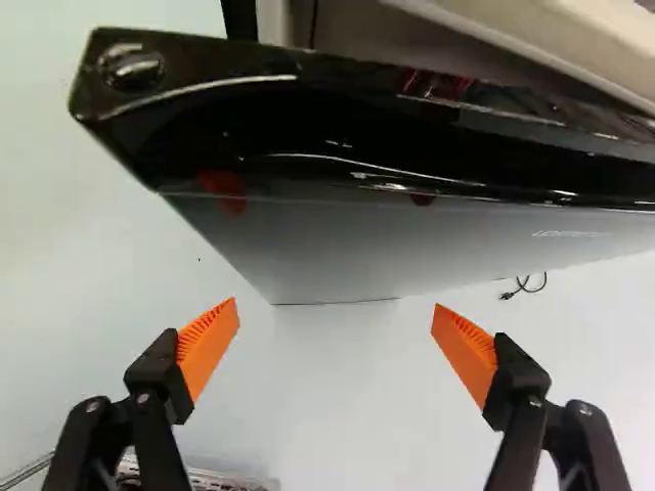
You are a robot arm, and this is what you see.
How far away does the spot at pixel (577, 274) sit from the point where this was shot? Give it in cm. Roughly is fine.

approx. 112 centimetres

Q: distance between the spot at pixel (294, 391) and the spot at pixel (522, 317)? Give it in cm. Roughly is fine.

approx. 94 centimetres

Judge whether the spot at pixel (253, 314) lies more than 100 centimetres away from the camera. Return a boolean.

false

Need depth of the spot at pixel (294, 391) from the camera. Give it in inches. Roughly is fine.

approx. 30 inches

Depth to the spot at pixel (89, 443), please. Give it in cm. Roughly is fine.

approx. 9 centimetres

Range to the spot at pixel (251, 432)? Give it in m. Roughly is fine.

approx. 0.71 metres

